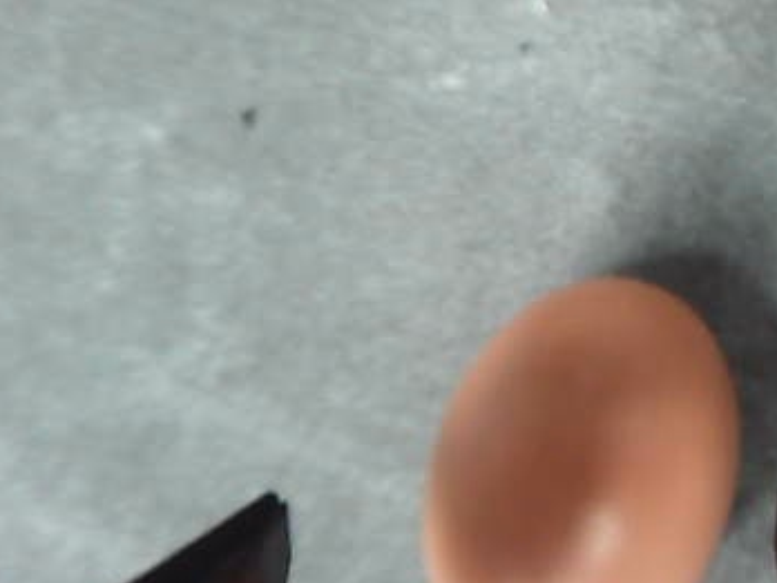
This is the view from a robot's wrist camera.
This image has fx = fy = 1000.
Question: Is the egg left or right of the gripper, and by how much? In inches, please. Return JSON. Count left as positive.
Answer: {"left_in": -0.2}

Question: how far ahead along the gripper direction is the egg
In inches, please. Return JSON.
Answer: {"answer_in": 0.4}

